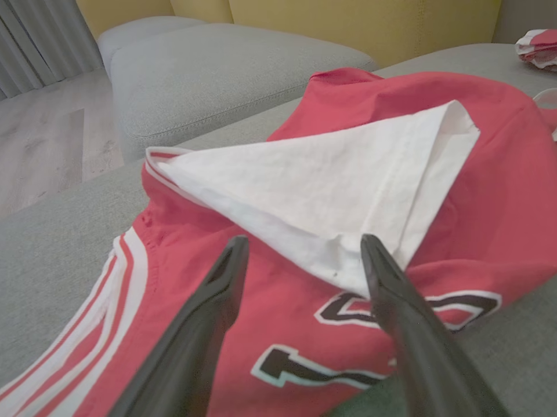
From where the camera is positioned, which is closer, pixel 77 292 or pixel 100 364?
pixel 100 364

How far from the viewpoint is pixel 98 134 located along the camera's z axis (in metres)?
1.50

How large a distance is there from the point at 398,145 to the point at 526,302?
9.8cm

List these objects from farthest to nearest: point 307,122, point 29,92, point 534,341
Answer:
point 29,92 → point 307,122 → point 534,341

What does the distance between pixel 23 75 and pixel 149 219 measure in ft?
11.78

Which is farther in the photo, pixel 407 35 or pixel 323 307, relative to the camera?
pixel 407 35

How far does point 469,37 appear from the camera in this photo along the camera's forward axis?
0.62 m

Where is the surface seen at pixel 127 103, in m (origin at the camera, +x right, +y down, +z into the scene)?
(-0.298, -0.208, 0.592)

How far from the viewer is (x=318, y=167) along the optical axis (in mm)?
145

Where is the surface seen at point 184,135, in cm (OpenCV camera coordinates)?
(-15.4, -12.1, 48.7)

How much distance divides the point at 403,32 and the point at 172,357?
743 mm

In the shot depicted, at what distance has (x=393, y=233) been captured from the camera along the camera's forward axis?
11.9 cm

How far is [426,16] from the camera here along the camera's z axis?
0.56 m

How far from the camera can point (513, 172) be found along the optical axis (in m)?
0.14

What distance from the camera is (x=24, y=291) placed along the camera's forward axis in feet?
0.60

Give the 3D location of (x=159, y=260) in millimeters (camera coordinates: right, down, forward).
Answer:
(-61, 27, 151)

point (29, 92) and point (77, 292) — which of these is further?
point (29, 92)

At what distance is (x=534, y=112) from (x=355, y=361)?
18.3 cm

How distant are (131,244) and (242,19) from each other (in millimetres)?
1413

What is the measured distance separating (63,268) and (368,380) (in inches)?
7.85

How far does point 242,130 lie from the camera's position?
32.3 cm

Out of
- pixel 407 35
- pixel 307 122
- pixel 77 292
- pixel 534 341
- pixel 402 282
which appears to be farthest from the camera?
pixel 407 35

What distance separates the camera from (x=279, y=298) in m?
0.12
